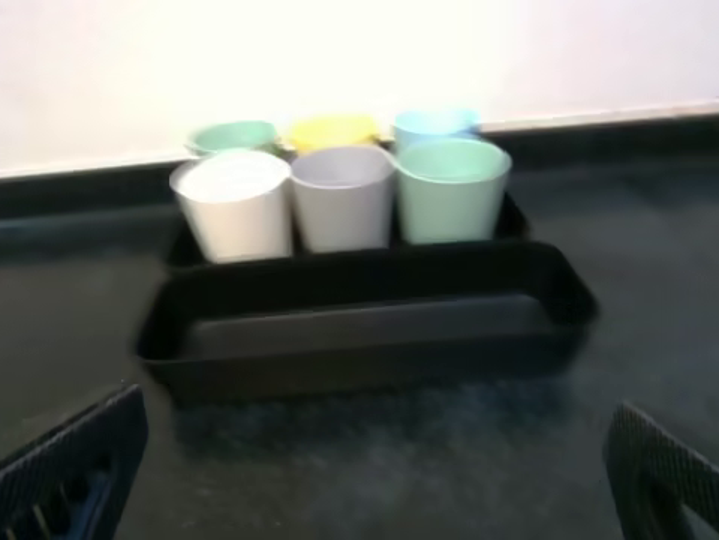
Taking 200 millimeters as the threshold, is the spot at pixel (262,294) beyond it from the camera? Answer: Yes.
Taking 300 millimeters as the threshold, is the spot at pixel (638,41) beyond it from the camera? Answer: Yes.
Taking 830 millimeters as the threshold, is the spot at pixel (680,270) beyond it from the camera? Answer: No.
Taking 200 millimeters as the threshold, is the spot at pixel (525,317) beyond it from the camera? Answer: Yes.
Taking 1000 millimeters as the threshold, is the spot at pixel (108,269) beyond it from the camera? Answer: No.
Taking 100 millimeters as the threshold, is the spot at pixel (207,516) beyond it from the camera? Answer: Yes.
